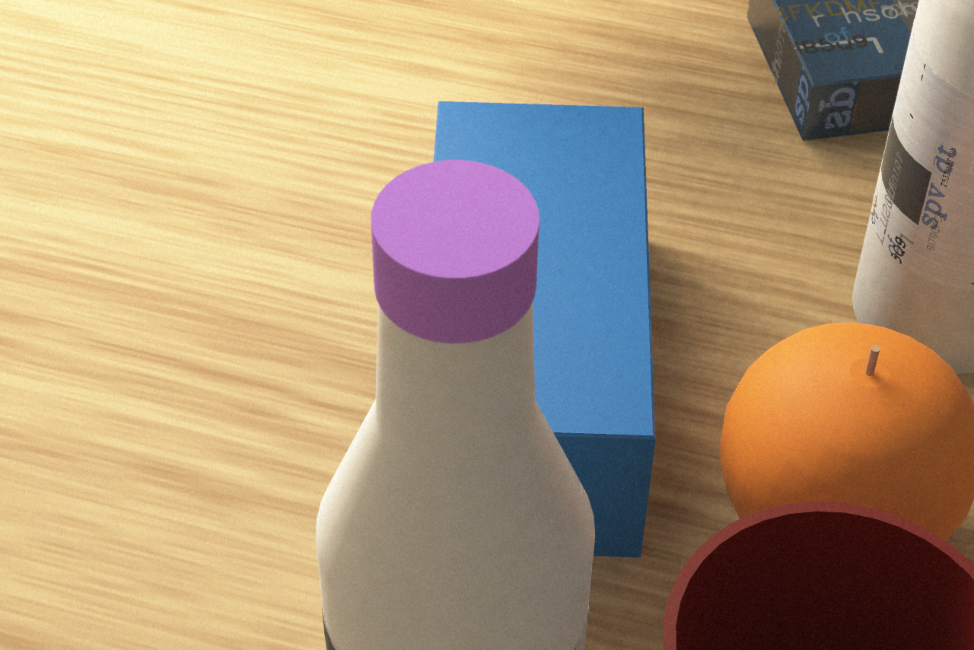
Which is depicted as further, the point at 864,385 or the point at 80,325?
the point at 80,325

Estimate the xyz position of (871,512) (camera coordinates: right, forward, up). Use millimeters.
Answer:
(95, 457, -46)

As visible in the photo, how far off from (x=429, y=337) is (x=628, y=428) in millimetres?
196

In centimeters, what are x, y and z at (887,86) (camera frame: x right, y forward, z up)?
(14.6, 67.6, 8.7)

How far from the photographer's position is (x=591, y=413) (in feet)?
1.722

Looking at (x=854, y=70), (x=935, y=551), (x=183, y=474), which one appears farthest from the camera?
(x=854, y=70)

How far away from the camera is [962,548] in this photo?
1.859 feet

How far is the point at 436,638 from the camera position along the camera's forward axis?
379mm

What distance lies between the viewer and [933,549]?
452 mm

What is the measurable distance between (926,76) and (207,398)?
246 millimetres

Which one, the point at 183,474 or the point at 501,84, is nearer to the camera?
the point at 183,474

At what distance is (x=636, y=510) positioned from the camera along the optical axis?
544 mm

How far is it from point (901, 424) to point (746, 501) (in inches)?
1.99

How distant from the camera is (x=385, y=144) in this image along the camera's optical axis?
27.00 inches

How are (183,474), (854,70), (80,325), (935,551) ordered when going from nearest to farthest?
(935,551), (183,474), (80,325), (854,70)

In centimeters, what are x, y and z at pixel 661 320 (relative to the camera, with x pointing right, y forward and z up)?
(5.9, 62.9, 0.2)

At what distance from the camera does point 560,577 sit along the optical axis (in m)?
0.384

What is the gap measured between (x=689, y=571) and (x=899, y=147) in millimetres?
186

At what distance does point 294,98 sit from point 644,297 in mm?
205

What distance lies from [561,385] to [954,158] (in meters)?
0.136

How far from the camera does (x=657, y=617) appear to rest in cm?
54.8

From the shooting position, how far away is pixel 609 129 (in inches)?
23.84
